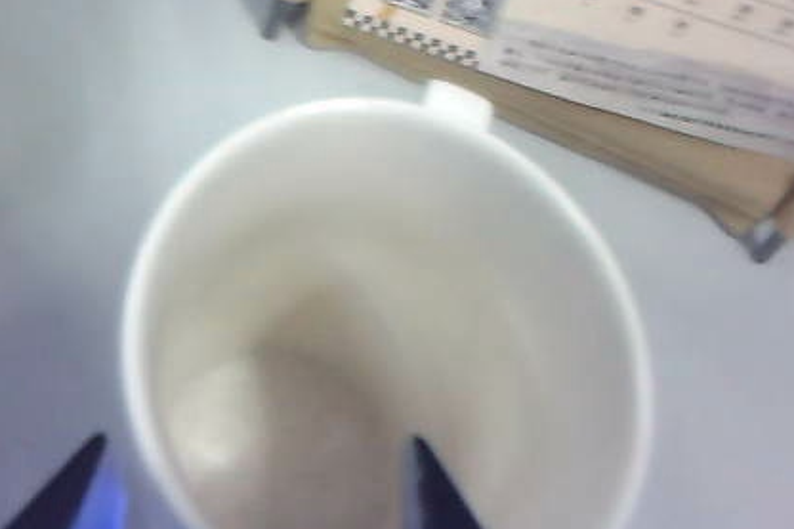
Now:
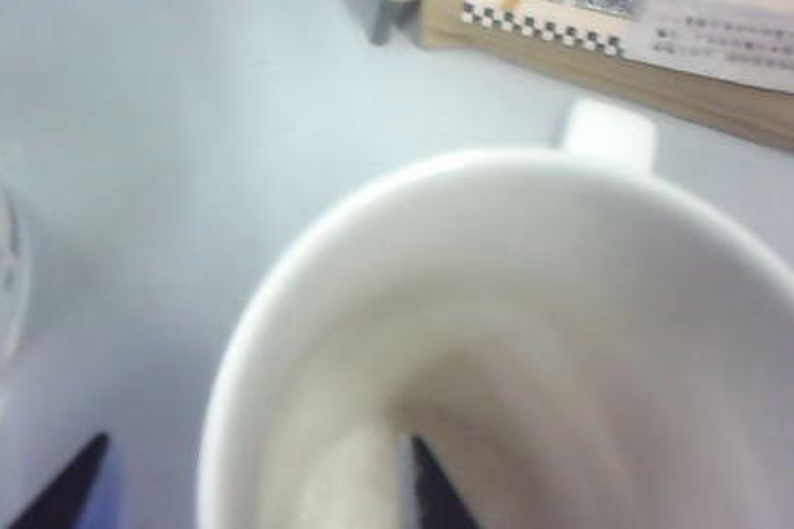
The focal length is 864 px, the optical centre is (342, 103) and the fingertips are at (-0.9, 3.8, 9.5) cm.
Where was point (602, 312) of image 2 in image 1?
[439, 247]
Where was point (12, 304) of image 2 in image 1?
out of view
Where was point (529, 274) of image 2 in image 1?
[385, 212]
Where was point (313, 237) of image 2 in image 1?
[209, 164]
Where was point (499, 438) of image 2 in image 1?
[347, 375]
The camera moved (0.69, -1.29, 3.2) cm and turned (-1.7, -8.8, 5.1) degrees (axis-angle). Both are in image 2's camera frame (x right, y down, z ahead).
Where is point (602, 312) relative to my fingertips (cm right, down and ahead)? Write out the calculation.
Match in image 1: (439, 247)
Lens distortion: small
With the camera's turn undone = (439, 247) rotated by (1.7, 8.8, -5.1) degrees = (588, 209)
Disparity in y = 209 - 312 = -103 px
Pixels from centre = 209 - 103 = 106 px
Depth = (focal length * move down - pixels from centre * move ahead) / disparity = (864 * (-1.29) - 106 * 3.2) / (-103) = (-1114.56 - 339.2) / (-103) = -1453.76 / (-103) = 14.1 cm
Right of the camera = (x - centre x) * depth / focal length = (602 - 342) * 14.1 / 864 = 4.2 cm
Down from the camera = (y - centre y) * depth / focal length = (312 - 103) * 14.1 / 864 = 3.4 cm
Offset = (right, down, depth) - fingertips = (4.2, 3.4, 14.1) - (-0.9, 3.8, 9.5) = (5.1, -0.4, 4.6) cm
Would the fingertips close on that exact spot? no
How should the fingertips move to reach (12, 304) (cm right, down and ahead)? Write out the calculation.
Match in image 1: out of view, so can't triangulate
Estimated depth ~ 21.7 cm
Right of the camera = (x - centre x) * depth / focal length = (12 - 342) * 21.7 / 864 = -8.3 cm
Down from the camera = (y - centre y) * depth / focal length = (304 - 103) * 21.7 / 864 = 5.0 cm
Offset = (right, down, depth) - fingertips = (-8.3, 5.0, 21.7) - (-0.9, 3.8, 9.5) = (-7.4, 1.2, 12.2) cm
Would the fingertips close on that exact spot? no
